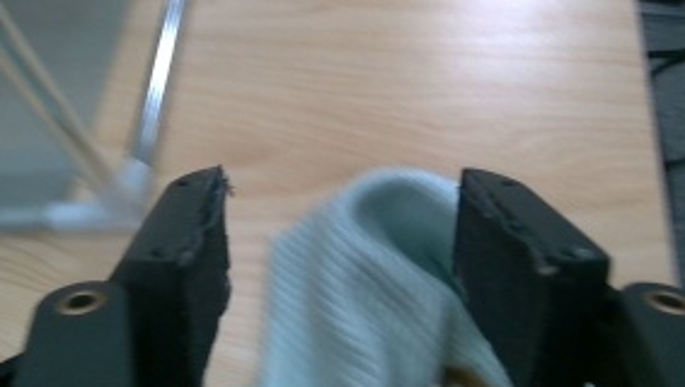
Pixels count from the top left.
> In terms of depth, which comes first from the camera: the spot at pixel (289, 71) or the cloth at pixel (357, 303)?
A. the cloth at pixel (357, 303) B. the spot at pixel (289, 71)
A.
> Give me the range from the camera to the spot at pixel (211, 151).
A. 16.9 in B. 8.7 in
B.
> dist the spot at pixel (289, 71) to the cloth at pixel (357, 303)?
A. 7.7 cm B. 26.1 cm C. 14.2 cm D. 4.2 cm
C.
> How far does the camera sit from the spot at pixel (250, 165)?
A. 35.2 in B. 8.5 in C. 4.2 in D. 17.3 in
B.
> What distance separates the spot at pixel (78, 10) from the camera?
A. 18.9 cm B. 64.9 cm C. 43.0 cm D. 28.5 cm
D.
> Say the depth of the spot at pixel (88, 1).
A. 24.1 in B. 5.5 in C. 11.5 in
C.
